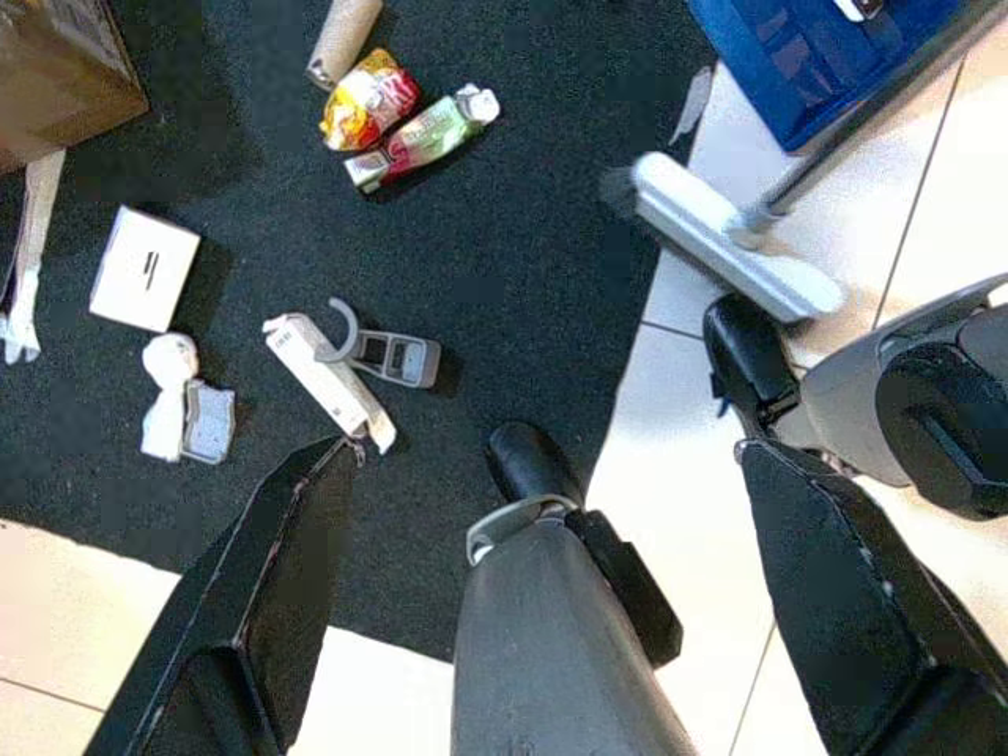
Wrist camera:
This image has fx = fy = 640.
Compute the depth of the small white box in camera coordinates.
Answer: 601 mm
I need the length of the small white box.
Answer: 104 mm
